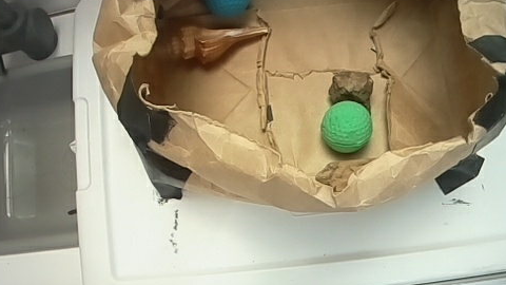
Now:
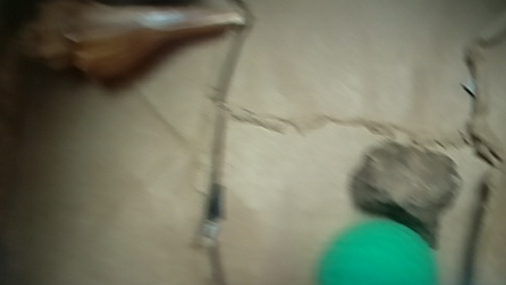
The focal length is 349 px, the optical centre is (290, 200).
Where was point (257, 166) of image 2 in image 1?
[285, 94]
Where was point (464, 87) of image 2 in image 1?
[371, 48]
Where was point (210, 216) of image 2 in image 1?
[267, 119]
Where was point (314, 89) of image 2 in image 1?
[305, 58]
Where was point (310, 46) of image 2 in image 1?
[300, 40]
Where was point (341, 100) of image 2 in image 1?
[318, 61]
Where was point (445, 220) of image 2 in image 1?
[373, 105]
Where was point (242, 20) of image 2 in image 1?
[267, 31]
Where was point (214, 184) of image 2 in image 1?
[267, 103]
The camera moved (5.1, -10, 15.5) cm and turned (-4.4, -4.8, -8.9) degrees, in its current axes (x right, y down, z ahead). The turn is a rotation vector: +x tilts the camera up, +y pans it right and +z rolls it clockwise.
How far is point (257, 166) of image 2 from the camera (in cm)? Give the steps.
Match in image 1: (285, 94)
Lens distortion: small
Without the rotation = (285, 94) rotated by (4.4, 4.8, 8.9) degrees = (334, 66)
Shift in y = 66 - 166 = -100 px
Pixels from centre = 66 - 200 = -134 px
Depth = (focal length * move down - pixels from centre * move ahead) / shift = (349 * (-10) - (-134) * 15.5) / (-100) = (-3490 - (-2077)) / (-100) = -1413 / (-100) = 14.1 cm
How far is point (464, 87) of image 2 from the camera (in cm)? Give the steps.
Match in image 1: (371, 48)
Lens distortion: too large to triangulate
Estimated depth ~ 13.8 cm
